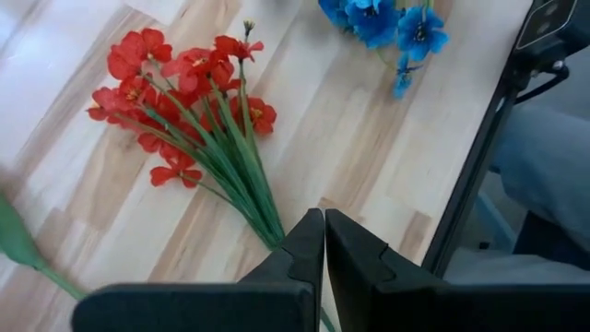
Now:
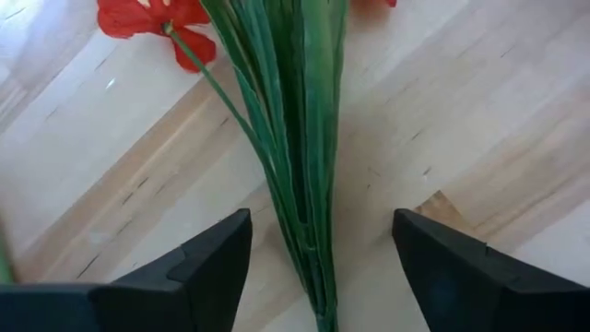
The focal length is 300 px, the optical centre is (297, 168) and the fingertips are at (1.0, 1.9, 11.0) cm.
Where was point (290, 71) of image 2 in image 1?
[241, 172]
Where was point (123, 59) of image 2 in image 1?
[152, 193]
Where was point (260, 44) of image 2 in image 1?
[227, 166]
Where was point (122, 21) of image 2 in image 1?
[160, 178]
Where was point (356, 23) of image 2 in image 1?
[260, 142]
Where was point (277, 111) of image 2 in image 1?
[243, 190]
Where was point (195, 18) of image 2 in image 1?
[189, 163]
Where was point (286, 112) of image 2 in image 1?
[246, 189]
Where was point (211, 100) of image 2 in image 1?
[207, 196]
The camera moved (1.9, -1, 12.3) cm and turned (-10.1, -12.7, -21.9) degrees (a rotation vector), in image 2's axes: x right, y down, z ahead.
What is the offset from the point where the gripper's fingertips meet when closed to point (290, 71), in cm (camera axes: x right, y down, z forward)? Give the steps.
Match in image 1: (241, 172)
Lens distortion: small
Without the rotation = (241, 172) rotated by (10.1, 12.7, 21.9) degrees = (319, 111)
Disparity in y = 111 - 71 = 40 px
Pixels from centre = 111 - 168 = -57 px
Depth = (focal length * move down - pixels from centre * move ahead) / disparity = (300 * (-1) - (-57) * 12.3) / 40 = (-300 - (-701.1)) / 40 = 401.1 / 40 = 10.0 cm
Right of the camera = (x - centre x) * depth / focal length = (290 - 297) * 10.0 / 300 = -0.2 cm
Down from the camera = (y - centre y) * depth / focal length = (71 - 168) * 10.0 / 300 = -3.2 cm
Offset = (right, down, depth) - fingertips = (-0.2, -3.2, 10.0) - (1.0, 1.9, 11.0) = (-1.2, -5.1, -1.0) cm
Between the fingers? no
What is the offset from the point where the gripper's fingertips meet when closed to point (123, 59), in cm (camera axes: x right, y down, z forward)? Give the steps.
Match in image 1: (152, 193)
Lens distortion: small
Without the rotation = (152, 193) rotated by (10.1, 12.7, 21.9) degrees = (235, 101)
Disparity in x = 235 - 123 = 112 px
Pixels from centre = 235 - 297 = -62 px
Depth = (focal length * move right - pixels from centre * move ahead) / disparity = (300 * 1.9 - (-62) * 12.3) / 112 = (570 - (-762.6)) / 112 = 1332.6 / 112 = 11.9 cm
Right of the camera = (x - centre x) * depth / focal length = (123 - 297) * 11.9 / 300 = -6.9 cm
Down from the camera = (y - centre y) * depth / focal length = (59 - 168) * 11.9 / 300 = -4.3 cm
Offset = (right, down, depth) - fingertips = (-6.9, -4.3, 11.9) - (1.0, 1.9, 11.0) = (-7.9, -6.2, 0.9) cm
Between the fingers? no
